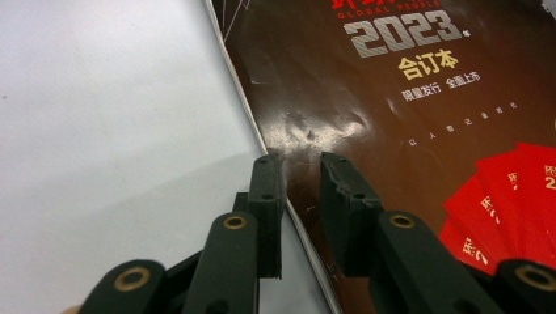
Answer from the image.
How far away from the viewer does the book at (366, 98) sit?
~5.1 in
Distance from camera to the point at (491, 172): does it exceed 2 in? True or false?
true
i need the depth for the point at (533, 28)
~7.6 in
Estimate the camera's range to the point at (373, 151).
~4.6 in
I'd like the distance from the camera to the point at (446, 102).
~5.7 in
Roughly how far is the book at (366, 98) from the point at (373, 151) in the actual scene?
~1.1 in
